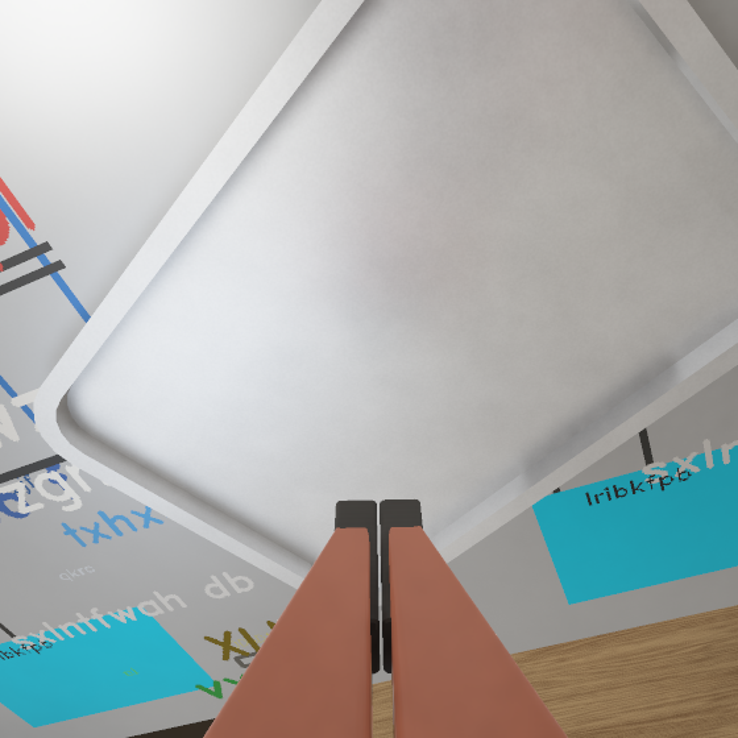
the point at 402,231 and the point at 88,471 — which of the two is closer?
the point at 402,231

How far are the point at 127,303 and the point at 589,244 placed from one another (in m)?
0.129

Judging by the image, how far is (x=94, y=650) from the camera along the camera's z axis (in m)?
0.281

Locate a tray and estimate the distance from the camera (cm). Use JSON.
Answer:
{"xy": [421, 276], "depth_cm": 17.5}

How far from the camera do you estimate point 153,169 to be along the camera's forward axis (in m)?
0.163

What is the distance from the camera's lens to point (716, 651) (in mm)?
1628

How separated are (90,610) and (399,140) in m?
0.234

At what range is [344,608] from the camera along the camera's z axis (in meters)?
0.114

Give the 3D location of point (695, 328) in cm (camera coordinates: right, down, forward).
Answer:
(9.7, -1.2, 18.3)

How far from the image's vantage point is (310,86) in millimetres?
148

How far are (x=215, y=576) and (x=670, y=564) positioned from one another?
0.182 metres

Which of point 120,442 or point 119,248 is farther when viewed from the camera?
point 120,442

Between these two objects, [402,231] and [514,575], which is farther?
[514,575]

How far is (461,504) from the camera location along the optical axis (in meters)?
0.223

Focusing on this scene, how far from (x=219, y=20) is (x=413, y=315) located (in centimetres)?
9.0

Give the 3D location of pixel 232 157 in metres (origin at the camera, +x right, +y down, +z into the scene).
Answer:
(-0.033, -0.051, 0.150)

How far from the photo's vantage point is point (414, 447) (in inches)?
8.24

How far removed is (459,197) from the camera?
0.162 meters
